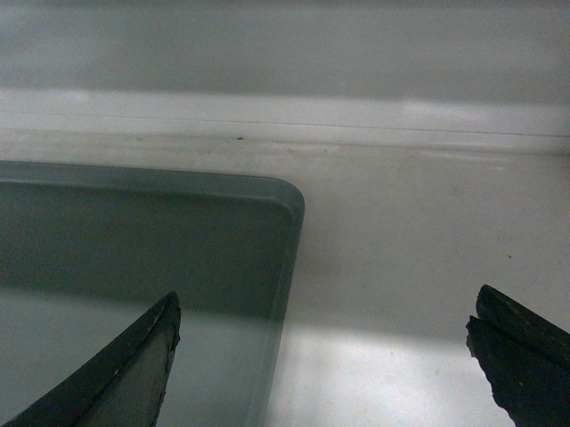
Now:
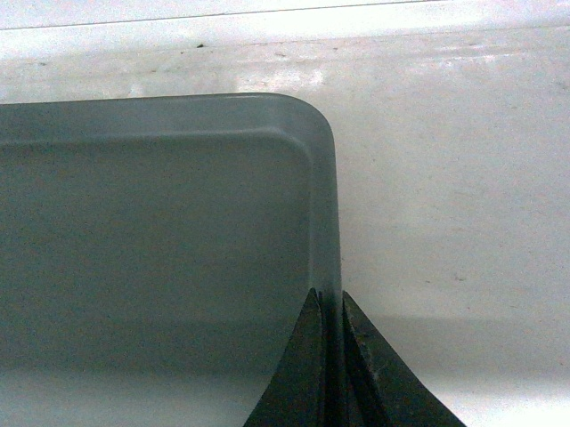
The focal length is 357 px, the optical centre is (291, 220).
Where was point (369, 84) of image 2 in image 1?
[341, 176]
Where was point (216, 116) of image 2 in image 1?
[246, 187]
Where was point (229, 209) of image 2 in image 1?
[248, 239]
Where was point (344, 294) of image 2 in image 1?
on the gripper
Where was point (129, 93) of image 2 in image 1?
[193, 165]
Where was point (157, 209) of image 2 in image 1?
[208, 235]
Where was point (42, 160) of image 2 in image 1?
[141, 201]
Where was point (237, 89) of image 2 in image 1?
[260, 170]
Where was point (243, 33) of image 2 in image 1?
[268, 134]
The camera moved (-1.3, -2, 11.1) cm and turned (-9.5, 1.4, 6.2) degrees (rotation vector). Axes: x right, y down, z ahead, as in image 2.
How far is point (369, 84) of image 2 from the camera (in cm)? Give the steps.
In image 1: (341, 176)
Lens distortion: small
With the camera's turn undone = (341, 176) rotated by (9.5, -1.4, -6.2) degrees = (325, 109)
Parallax in x = 325 − 369 = -44 px
Pixels from centre = 325 − 291 = 34 px
Depth = (focal length × move right − pixels from centre × move ahead) ÷ parallax = (357 × (-1.3) − 34 × 11.1) ÷ (-44) = (-464.1 − 377.4) ÷ (-44) = -841.5 ÷ (-44) = 19.1 cm
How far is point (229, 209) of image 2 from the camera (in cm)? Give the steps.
In image 1: (248, 239)
Lens distortion: small
With the camera's turn undone = (248, 239) rotated by (9.5, -1.4, -6.2) degrees = (238, 185)
Parallax in y = 185 − 209 = -24 px
Pixels from centre = 185 − 220 = -35 px
Depth = (focal length × move down − pixels from centre × move ahead) ÷ parallax = (357 × (-2) − (-35) × 11.1) ÷ (-24) = (-714 − (-388.5)) ÷ (-24) = -325.5 ÷ (-24) = 13.6 cm
